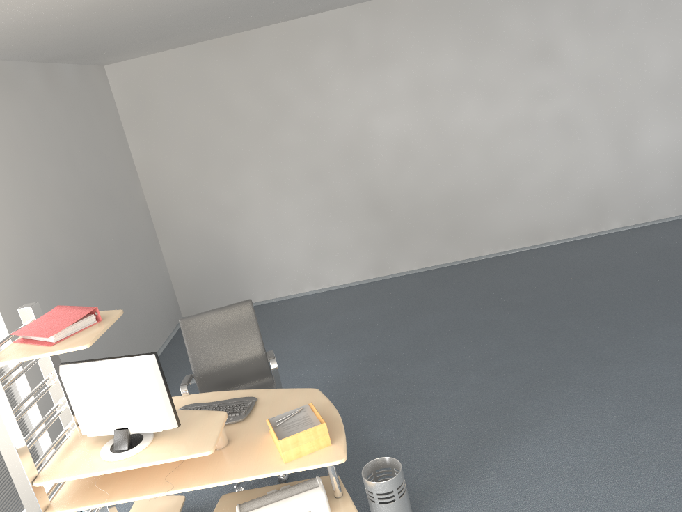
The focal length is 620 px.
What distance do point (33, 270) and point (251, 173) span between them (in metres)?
2.86

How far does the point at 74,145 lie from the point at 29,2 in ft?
8.55

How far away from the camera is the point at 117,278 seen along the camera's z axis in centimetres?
593

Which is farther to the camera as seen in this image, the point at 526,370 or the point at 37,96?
the point at 37,96

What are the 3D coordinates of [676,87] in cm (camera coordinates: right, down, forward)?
(356, -179, 656)

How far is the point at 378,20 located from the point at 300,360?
3.59 m

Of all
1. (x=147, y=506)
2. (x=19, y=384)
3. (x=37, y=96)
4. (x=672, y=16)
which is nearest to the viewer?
(x=147, y=506)

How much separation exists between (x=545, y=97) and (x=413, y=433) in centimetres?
421

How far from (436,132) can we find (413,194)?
72 cm

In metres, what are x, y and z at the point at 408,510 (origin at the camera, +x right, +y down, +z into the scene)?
(0.34, 1.29, 3.13)

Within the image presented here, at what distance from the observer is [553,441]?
3.63 m

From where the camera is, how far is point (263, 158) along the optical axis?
22.6 feet

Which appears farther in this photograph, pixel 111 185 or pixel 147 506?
pixel 111 185

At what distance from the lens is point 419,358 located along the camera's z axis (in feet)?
16.6

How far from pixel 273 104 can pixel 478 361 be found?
142 inches

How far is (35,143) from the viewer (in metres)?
4.97

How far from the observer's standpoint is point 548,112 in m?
6.66

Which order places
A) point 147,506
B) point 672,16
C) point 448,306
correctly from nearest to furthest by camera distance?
point 147,506
point 448,306
point 672,16

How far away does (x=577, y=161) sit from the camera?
6.79 m

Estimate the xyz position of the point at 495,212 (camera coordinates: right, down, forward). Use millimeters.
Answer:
(1741, -495, 6972)

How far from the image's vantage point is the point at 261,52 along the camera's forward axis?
6567 mm

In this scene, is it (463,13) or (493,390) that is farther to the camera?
(463,13)

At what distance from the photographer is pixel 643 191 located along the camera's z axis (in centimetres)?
687
